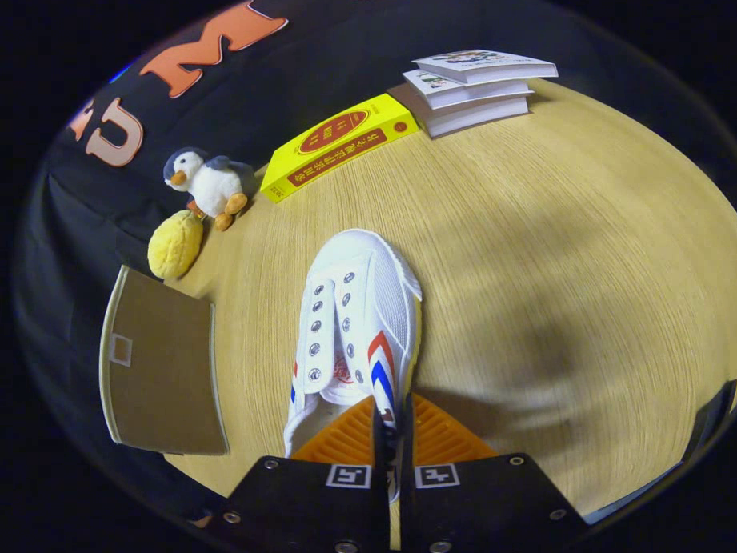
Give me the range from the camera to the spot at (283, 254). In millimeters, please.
317

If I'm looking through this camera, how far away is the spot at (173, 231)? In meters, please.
0.447

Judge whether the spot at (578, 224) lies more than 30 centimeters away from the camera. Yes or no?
No

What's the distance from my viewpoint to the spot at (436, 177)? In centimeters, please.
25.2

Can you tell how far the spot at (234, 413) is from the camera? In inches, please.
9.6

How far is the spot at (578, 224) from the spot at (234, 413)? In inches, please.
16.2

